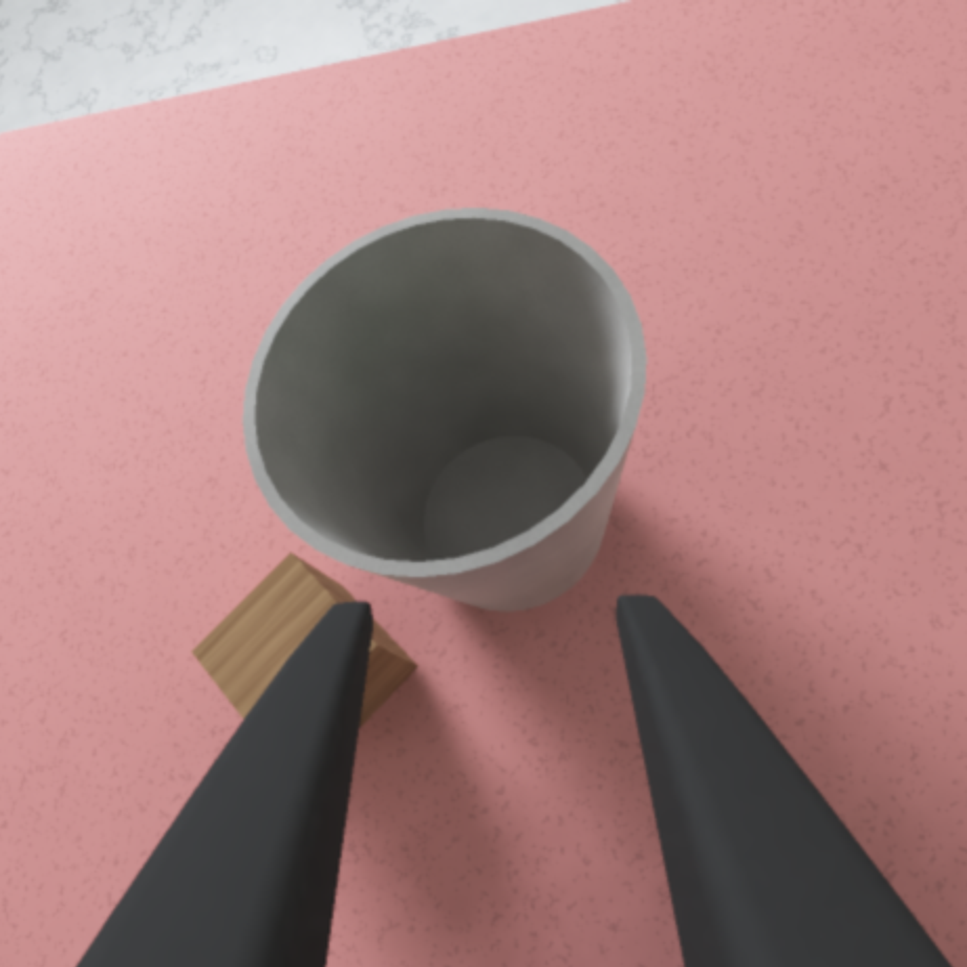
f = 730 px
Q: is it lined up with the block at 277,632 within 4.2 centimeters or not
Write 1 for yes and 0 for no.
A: 0
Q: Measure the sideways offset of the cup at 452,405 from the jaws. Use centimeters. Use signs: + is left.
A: +1.1
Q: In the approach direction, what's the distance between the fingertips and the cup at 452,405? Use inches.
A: 4.5
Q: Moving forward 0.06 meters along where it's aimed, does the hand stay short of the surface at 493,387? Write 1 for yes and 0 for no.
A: 1
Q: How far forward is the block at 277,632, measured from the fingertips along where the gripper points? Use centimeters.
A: 5.4
